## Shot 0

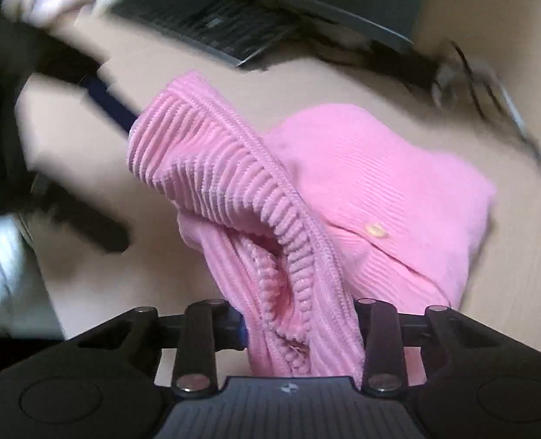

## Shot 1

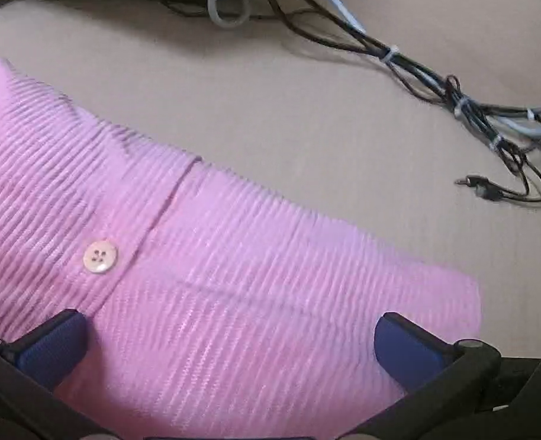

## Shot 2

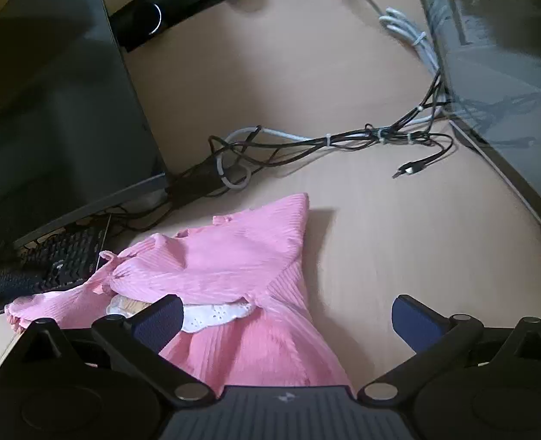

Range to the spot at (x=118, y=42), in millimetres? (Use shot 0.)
Maybe 450 millimetres.
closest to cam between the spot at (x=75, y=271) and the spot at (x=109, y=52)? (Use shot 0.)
The spot at (x=75, y=271) is closer.
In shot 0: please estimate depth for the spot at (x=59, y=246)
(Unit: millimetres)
Estimated at 201 millimetres.
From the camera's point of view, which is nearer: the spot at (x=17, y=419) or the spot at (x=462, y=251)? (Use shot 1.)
That would be the spot at (x=17, y=419).
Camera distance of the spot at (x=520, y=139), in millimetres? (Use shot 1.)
Depth: 379 millimetres.
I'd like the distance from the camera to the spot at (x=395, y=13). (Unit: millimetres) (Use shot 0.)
I'd estimate 258 millimetres.
